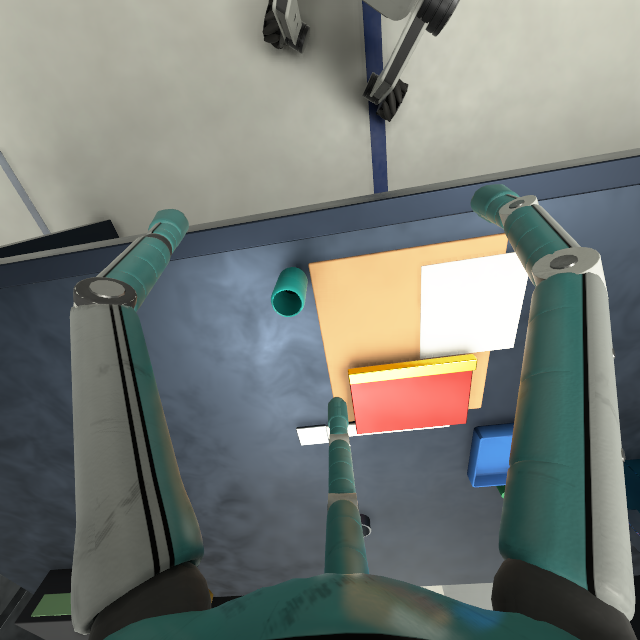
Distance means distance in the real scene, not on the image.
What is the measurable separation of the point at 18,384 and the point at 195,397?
0.238 metres

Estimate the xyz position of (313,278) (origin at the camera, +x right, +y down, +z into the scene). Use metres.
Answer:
(-0.007, -0.044, 0.298)

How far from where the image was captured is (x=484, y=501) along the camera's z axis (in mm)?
507

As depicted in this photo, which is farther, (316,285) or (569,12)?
(569,12)

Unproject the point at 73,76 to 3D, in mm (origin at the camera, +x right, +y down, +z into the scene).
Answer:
(-756, -747, 860)

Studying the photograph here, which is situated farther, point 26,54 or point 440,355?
point 26,54

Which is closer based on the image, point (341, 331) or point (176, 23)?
point (341, 331)

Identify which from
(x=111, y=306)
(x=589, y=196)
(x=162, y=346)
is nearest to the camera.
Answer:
(x=111, y=306)

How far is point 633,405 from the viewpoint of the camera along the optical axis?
0.389 m

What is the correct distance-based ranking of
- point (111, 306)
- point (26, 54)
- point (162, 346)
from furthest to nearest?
1. point (26, 54)
2. point (162, 346)
3. point (111, 306)

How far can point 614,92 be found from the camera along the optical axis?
86.5 cm

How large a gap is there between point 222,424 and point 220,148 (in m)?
0.927

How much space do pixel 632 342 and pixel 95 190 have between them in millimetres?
1456

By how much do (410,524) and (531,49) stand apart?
1.298 metres

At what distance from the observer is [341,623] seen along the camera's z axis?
0.022 metres

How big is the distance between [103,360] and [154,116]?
1182 millimetres

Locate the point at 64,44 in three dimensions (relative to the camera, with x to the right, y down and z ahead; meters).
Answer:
(-0.751, -0.810, 0.825)

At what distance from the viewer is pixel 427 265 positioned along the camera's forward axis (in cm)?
28.8

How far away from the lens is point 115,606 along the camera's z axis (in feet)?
0.121

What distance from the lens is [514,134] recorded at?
0.920 m

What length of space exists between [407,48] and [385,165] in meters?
0.361

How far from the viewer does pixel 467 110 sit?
35.07 inches

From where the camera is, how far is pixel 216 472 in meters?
0.473
